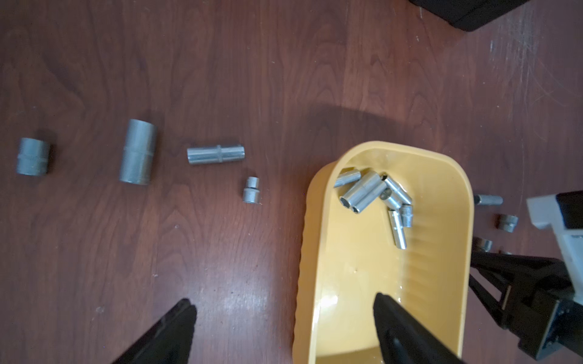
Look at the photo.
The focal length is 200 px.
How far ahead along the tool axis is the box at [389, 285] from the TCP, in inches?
4.3 in
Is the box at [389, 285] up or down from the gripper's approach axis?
down
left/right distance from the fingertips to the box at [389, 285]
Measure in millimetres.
124 mm right
